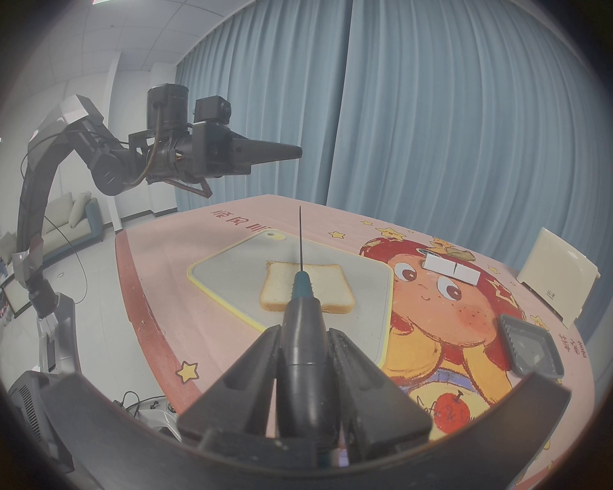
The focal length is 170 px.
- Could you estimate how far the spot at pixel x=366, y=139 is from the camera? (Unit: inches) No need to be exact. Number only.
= 34
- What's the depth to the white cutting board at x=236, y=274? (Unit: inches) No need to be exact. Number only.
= 8
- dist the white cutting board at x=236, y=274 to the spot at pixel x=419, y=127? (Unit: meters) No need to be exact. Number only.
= 1.09
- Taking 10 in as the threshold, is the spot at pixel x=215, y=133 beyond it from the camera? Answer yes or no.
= No
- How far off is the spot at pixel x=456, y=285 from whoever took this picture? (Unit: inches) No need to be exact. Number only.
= 9
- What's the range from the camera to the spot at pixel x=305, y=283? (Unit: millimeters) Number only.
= 94
